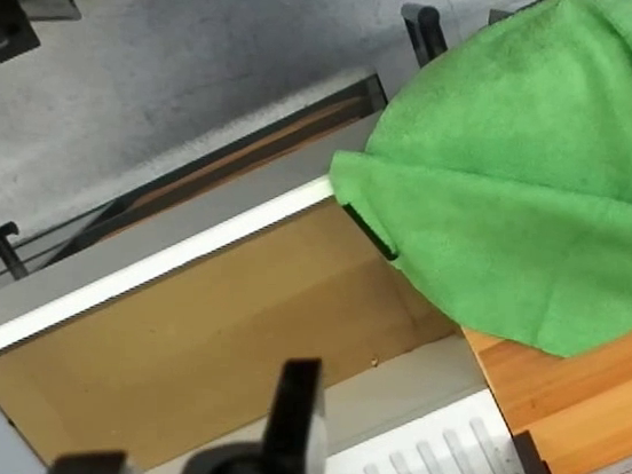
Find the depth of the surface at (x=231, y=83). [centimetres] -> 103.4 centimetres
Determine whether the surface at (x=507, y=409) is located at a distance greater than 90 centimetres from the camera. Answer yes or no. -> no
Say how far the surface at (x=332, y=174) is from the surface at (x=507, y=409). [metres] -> 0.171 metres
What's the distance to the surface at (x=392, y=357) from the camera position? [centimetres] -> 60.5 centimetres
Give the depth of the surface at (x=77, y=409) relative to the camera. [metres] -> 0.629 metres
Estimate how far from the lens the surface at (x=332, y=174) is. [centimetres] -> 48.1 centimetres
